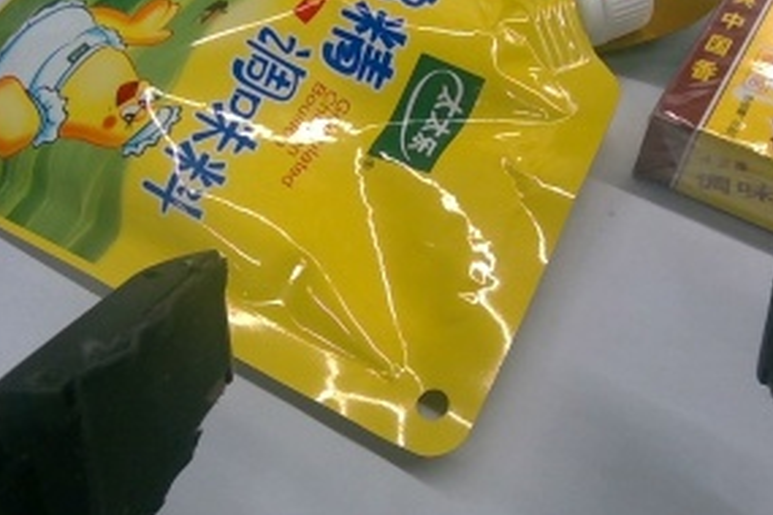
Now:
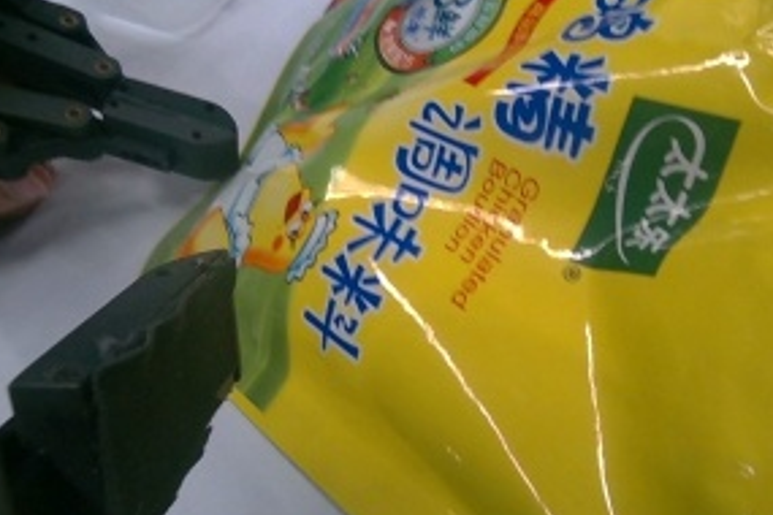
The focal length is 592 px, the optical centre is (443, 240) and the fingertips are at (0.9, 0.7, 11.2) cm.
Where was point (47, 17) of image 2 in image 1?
out of view
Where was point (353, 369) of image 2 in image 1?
[196, 228]
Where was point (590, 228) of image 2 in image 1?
[383, 135]
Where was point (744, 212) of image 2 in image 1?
[482, 134]
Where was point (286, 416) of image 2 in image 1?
[118, 267]
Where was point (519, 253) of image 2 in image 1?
[332, 150]
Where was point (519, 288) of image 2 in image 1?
[331, 174]
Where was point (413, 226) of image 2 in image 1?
[248, 124]
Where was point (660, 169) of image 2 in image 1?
[434, 103]
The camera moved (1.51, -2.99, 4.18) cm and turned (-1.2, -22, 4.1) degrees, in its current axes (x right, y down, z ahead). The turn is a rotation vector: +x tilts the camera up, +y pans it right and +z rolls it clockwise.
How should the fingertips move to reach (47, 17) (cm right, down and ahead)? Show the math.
Match in image 1: out of view, so can't triangulate
Depth by eye ~ 19.3 cm
Right of the camera ~ -13.1 cm
Down from the camera ~ -7.4 cm
From the fingertips = (right, down, depth) - fingertips = (-13.1, -7.4, 19.3) - (0.9, 0.7, 11.2) = (-14.0, -8.1, 8.1) cm
Is that point where the fingertips would close? no
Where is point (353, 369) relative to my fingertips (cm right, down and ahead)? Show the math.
Match in image 1: (196, 228)
Lens distortion: small
With the camera's turn undone = (196, 228) rotated by (1.2, 22, -4.1) degrees = (435, 225)
Disparity in y = 225 - 369 = -144 px
Pixels from centre = 225 - 240 = -15 px
Depth = (focal length * move down - pixels from centre * move ahead) / disparity = (592 * (-2.99) - (-15) * 4.18) / (-144) = (-1770.08 - (-62.7)) / (-144) = -1707.38 / (-144) = 11.9 cm
Right of the camera = (x - centre x) * depth / focal length = (353 - 443) * 11.9 / 592 = -1.8 cm
Down from the camera = (y - centre y) * depth / focal length = (369 - 240) * 11.9 / 592 = 2.6 cm
From the fingertips = (right, down, depth) - fingertips = (-1.8, 2.6, 11.9) - (0.9, 0.7, 11.2) = (-2.7, 1.9, 0.7) cm
Is that point where the fingertips would close? no
